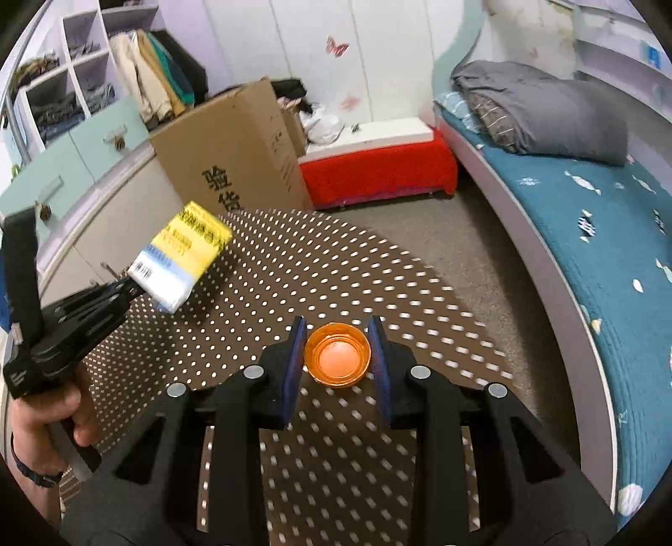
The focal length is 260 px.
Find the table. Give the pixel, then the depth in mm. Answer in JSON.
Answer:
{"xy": [294, 273], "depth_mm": 223}

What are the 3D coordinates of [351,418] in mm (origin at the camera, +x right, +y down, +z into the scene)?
(8, 94, 132)

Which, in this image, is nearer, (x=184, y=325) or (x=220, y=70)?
(x=184, y=325)

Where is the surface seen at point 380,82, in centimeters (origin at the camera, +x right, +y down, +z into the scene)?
(23.6, -97.2, 117.6)

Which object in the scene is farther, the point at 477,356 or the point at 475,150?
the point at 475,150

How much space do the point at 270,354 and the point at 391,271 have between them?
132mm

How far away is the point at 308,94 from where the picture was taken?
1.238m

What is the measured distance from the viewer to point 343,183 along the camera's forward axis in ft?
4.151

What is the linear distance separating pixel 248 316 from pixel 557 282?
2.200 feet

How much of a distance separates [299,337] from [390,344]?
37 millimetres

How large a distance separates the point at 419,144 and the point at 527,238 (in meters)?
0.717

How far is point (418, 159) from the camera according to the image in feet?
3.767

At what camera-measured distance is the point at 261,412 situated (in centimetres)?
6.3

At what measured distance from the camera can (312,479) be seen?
4.27 inches

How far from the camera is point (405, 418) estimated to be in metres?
0.063

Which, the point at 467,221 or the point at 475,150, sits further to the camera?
the point at 467,221

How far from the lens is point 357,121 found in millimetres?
1358

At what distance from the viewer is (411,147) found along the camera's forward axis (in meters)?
1.111

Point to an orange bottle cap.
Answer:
[337, 355]
